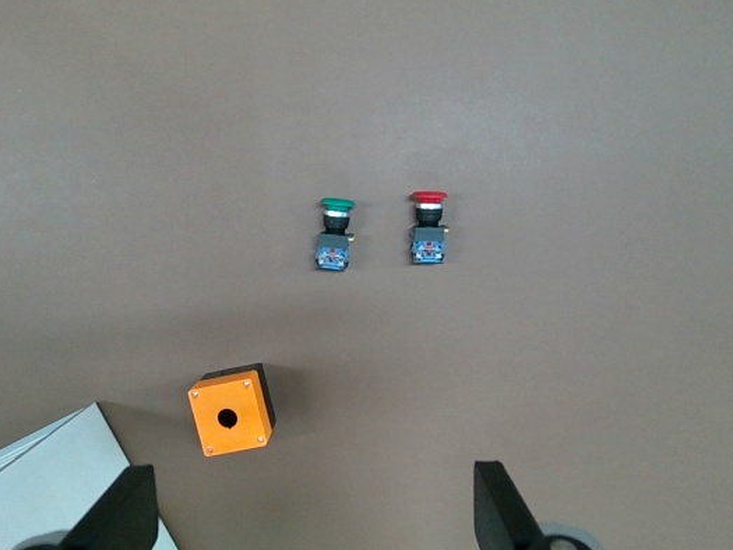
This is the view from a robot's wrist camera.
Taking depth into account, what's the distance between the spot at (422, 499) and the red button located at (427, 224) in inches? Format: JSON
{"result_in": 13.3}
how far is it the spot at (673, 419) to the spot at (17, 433)
[inches] Format: JSON
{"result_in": 31.4}
How far is the spot at (45, 408) away from the spot at (457, 239) in inches? Format: JSON
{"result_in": 21.2}
